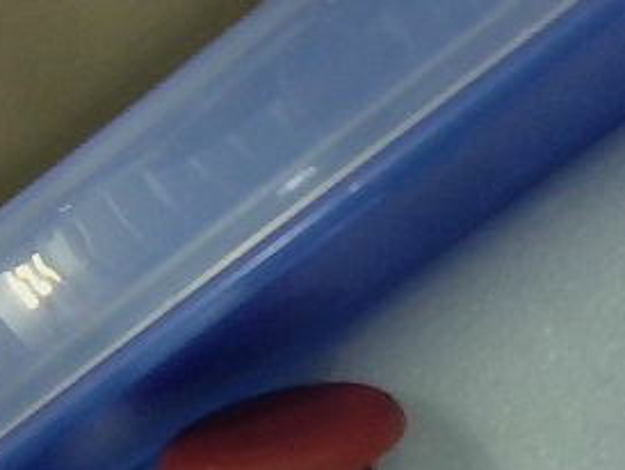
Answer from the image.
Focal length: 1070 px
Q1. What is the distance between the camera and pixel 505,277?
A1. Somewhere near 18.6 centimeters.

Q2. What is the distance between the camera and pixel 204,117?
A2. Somewhere near 15.2 centimeters.

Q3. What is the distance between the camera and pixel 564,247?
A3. Somewhere near 18.4 centimeters.

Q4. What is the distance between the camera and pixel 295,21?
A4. Somewhere near 15.1 centimeters.

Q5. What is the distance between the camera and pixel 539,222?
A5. Somewhere near 18.3 centimeters.

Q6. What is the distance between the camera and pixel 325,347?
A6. Somewhere near 18.8 centimeters.

